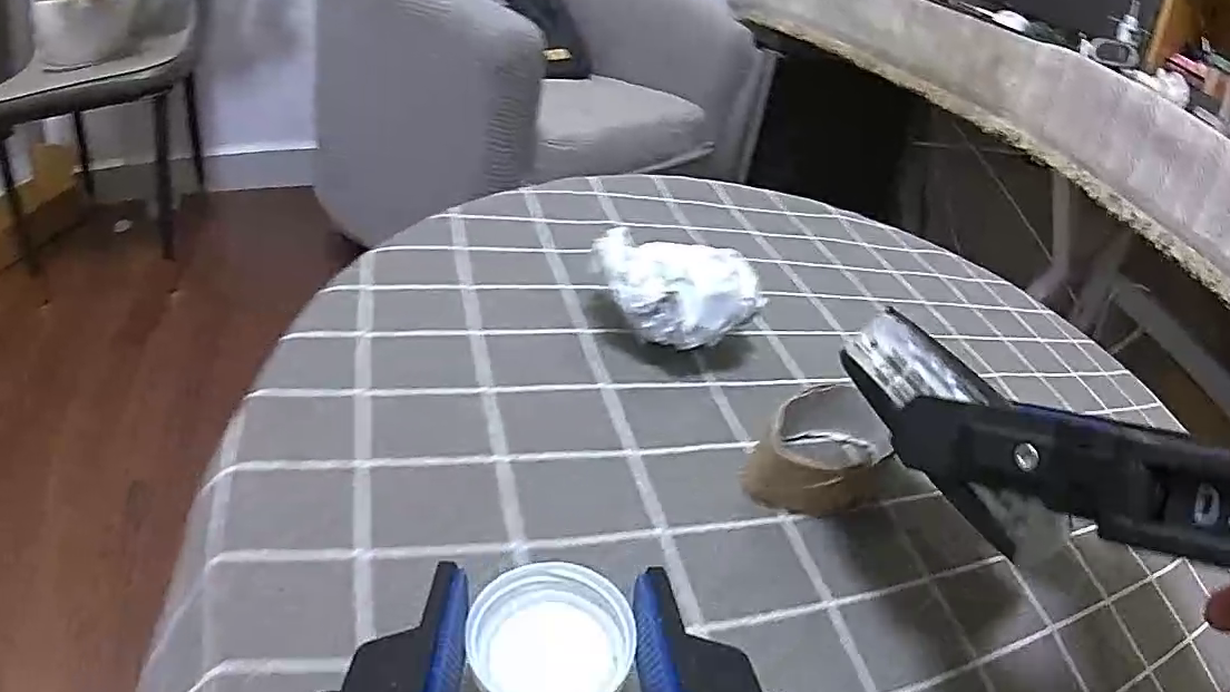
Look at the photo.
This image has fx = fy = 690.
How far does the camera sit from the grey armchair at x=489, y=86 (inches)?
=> 30.3 inches
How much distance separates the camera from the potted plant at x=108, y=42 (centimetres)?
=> 93.3 centimetres
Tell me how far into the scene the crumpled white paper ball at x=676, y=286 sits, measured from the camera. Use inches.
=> 9.0 inches
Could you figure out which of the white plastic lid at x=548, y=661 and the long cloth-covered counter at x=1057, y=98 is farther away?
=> The long cloth-covered counter
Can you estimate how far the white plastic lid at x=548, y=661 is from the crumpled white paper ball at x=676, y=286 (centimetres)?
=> 14.6 centimetres
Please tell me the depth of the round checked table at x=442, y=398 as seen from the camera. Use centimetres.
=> 21.7 centimetres
